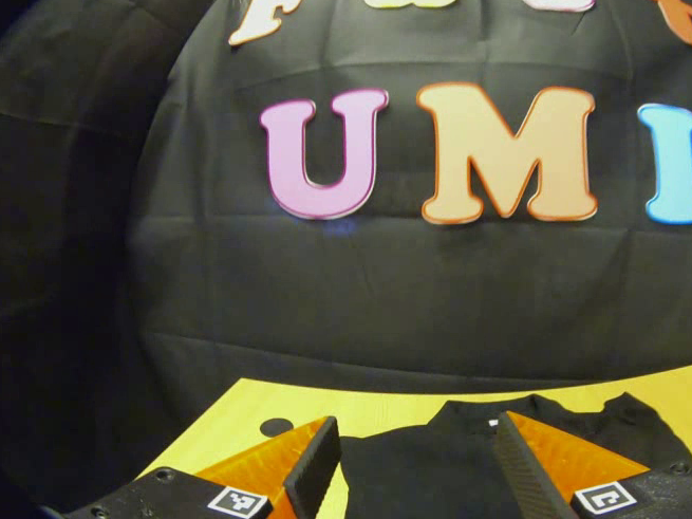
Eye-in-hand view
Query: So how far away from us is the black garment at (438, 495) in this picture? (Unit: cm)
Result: 25.8 cm
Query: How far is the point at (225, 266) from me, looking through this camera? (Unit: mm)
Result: 760 mm
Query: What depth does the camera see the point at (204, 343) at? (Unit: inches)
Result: 31.4 in
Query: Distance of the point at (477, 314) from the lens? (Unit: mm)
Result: 588 mm
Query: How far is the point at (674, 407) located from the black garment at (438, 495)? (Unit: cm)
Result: 40.8 cm
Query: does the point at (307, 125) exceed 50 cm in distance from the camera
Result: Yes
